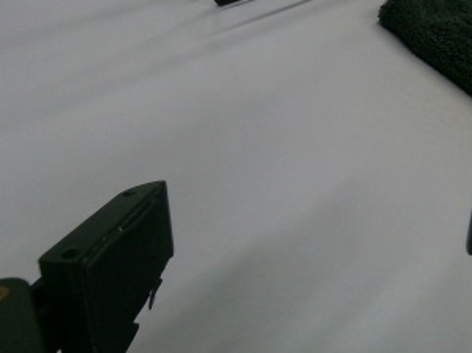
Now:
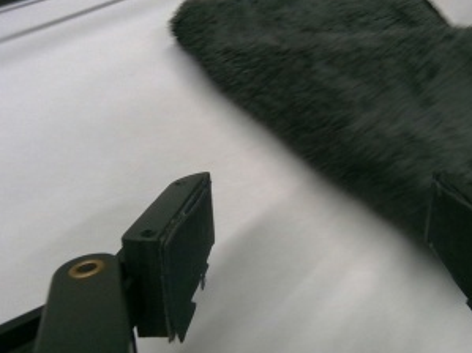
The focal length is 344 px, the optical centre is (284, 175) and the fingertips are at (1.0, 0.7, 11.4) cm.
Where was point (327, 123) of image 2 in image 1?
out of view
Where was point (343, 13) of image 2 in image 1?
out of view
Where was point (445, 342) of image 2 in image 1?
out of view
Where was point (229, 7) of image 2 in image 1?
out of view
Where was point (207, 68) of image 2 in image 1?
[416, 39]
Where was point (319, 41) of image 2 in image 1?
out of view
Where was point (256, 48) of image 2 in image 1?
[452, 25]
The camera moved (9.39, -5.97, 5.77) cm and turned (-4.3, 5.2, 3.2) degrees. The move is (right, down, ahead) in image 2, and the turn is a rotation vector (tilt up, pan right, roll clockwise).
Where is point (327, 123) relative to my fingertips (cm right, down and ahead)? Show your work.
In image 1: out of view, so can't triangulate
Estimated depth ≈ 14.5 cm
Right of the camera = (x − centre x) × depth / focal length = (327 − 284) × 14.5 / 344 = 1.8 cm
Down from the camera = (y − centre y) × depth / focal length = (123 − 175) × 14.5 / 344 = -2.2 cm
From the fingertips = (right, down, depth) − fingertips = (1.8, -2.2, 14.5) − (1.0, 0.7, 11.4) = (0.8, -2.9, 3.1) cm
Between the fingers? no
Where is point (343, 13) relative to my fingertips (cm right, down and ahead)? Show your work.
In image 1: out of view, so can't triangulate
Estimated depth ≈ 18.5 cm
Right of the camera = (x − centre x) × depth / focal length = (343 − 284) × 18.5 / 344 = 3.2 cm
Down from the camera = (y − centre y) × depth / focal length = (13 − 175) × 18.5 / 344 = -8.7 cm
From the fingertips = (right, down, depth) − fingertips = (3.2, -8.7, 18.5) − (1.0, 0.7, 11.4) = (2.2, -9.4, 7.1) cm
Between the fingers? no
